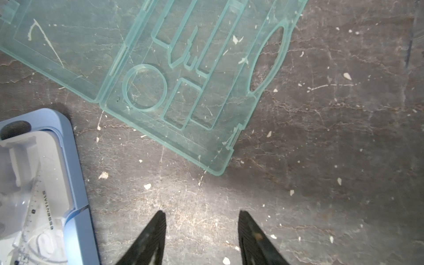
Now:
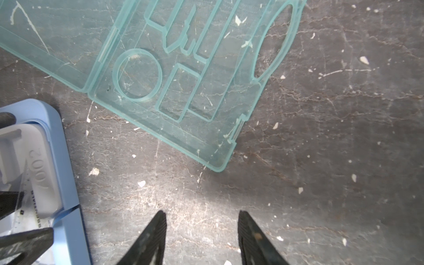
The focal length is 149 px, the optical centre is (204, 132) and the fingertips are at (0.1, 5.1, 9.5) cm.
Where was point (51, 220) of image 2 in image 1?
[62, 218]
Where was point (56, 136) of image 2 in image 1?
[68, 142]
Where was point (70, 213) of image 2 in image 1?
[81, 213]
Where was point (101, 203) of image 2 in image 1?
[109, 204]
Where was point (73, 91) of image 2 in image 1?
[85, 101]
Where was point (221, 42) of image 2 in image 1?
[220, 58]
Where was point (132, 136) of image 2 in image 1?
[139, 143]
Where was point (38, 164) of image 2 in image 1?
[51, 167]
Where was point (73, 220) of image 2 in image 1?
[83, 220]
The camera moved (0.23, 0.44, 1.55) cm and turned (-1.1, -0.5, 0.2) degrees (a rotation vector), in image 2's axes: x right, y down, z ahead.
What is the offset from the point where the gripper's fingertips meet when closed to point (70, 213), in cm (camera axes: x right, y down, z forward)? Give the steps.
Match in image 1: (81, 213)
Lens distortion: small
With the camera's turn undone = (81, 213) rotated by (1.1, 0.5, -0.2) degrees = (85, 209)
Shift in x = 85 - 70 = 15 px
Pixels from centre = 85 - 204 = -119 px
Depth = (focal length * move right - pixels from centre * move ahead) / shift = (149 * 0.23 - (-119) * 1.55) / 15 = (34.27 - (-184.45)) / 15 = 218.72 / 15 = 14.6 cm
Right of the camera: about -13.1 cm
Down from the camera: about 7.5 cm
From the fingertips = (right, down, depth) - fingertips = (-13.1, 7.5, 14.6) - (0.1, 5.1, 9.5) = (-13.2, 2.4, 5.1) cm
Would closing now pinch that exact spot? no
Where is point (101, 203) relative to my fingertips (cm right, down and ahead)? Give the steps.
Match in image 1: (109, 204)
Lens distortion: small
With the camera's turn undone = (109, 204) rotated by (1.1, 0.5, -0.2) degrees = (112, 200)
Shift in x = 112 - 101 = 11 px
Pixels from centre = 112 - 204 = -92 px
Depth = (focal length * move right - pixels from centre * move ahead) / shift = (149 * 0.23 - (-92) * 1.55) / 11 = (34.27 - (-142.6)) / 11 = 176.87 / 11 = 16.1 cm
Right of the camera: about -11.2 cm
Down from the camera: about 7.2 cm
From the fingertips = (right, down, depth) - fingertips = (-11.2, 7.2, 16.1) - (0.1, 5.1, 9.5) = (-11.3, 2.1, 6.6) cm
Would closing now pinch that exact spot? no
